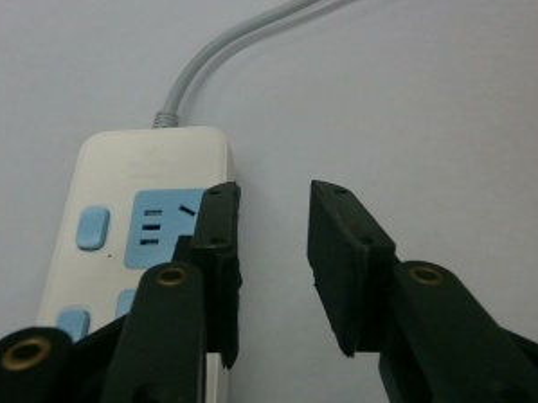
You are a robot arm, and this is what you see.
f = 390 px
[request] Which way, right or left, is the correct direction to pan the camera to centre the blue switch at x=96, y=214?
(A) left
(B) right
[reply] (A)
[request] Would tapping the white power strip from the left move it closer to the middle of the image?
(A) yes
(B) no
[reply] (A)
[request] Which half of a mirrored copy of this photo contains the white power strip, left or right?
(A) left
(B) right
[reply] (B)
